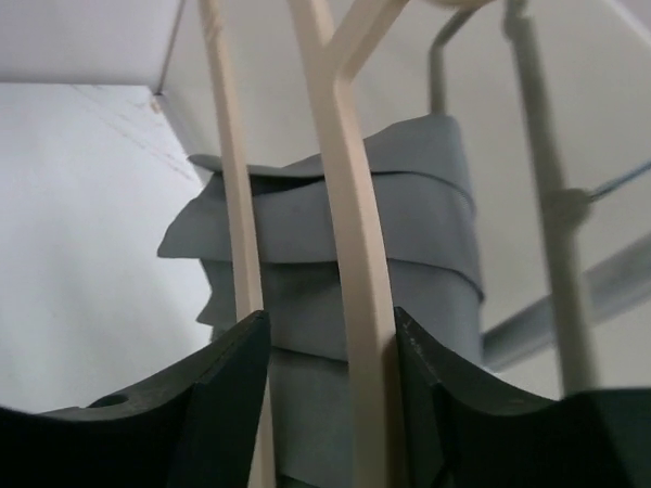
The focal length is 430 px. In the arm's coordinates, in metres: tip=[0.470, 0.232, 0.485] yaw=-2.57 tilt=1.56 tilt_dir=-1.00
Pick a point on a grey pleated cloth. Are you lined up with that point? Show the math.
Grey pleated cloth: at (306, 297)
Spot straight below the gripper: (328, 318)
Error right in the picture ≈ 0.007 m (measured in the arm's xy plane; from this camera angle, the point appears left of the landing spot)
Error up in the picture ≈ 0.031 m
Picture right, in the arm's axes = (cos(yaw), sin(yaw)) = (cos(-2.57), sin(-2.57)) = (-0.841, -0.541)
Picture up, in the arm's axes = (-sin(yaw), cos(yaw)) = (0.541, -0.841)
Move = error right · picture right + error up · picture up = 0.007 · (-0.841, -0.541) + 0.031 · (0.541, -0.841) = (0.011, -0.030) m
Target = tip + move = (0.470, 0.232) + (0.011, -0.030) = (0.481, 0.202) m
Distance to move = √(0.011² + (-0.030)²) = 0.032 m
Lined up (within 0.02 m)? 0.032 ≥ 0.02, so no
